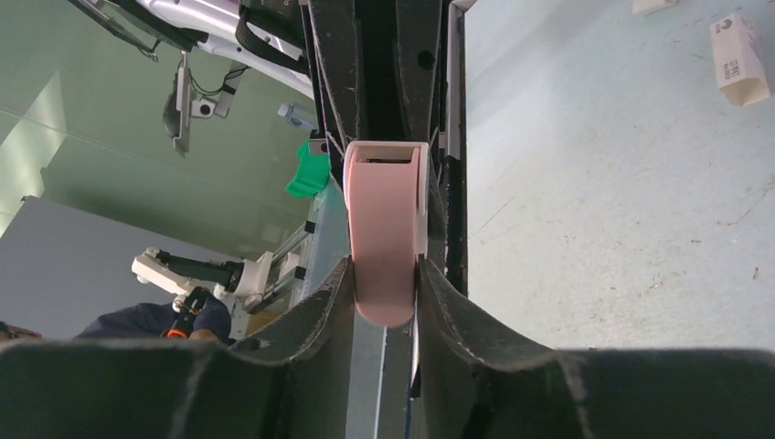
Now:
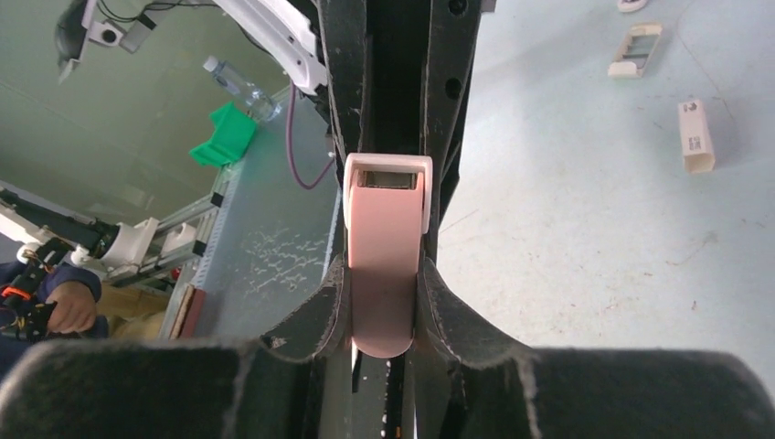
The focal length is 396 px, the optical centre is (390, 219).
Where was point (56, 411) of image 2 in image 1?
on the gripper
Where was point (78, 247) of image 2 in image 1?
[216, 286]
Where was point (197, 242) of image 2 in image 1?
[298, 268]
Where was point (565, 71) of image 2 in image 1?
[591, 23]
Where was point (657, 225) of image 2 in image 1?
[703, 179]
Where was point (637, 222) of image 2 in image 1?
[679, 180]
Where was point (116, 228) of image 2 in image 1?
[241, 264]
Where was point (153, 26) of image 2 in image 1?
[233, 91]
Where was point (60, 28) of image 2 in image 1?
[165, 116]
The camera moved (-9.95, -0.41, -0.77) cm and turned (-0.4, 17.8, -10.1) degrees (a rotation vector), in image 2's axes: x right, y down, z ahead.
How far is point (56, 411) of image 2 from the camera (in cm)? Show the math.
Match in image 1: it moves with the camera, so can't triangulate
Depth ≈ 3.1 cm
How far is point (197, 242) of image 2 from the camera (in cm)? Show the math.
Match in image 1: (298, 268)
Lens distortion: small
Corrected for the turn = (298, 268) rotated by (0.4, -17.8, 10.1) degrees = (146, 241)
Disparity in x = 146 - 197 = -51 px
Pixels from centre = 146 - 390 = -244 px
Depth = (focal length * move right - pixels from centre * move ahead) / disparity = (396 * (-9.95) - (-244) * (-0.77)) / (-51) = (-3940.2 - 187.88) / (-51) = -4128.08 / (-51) = 80.9 cm
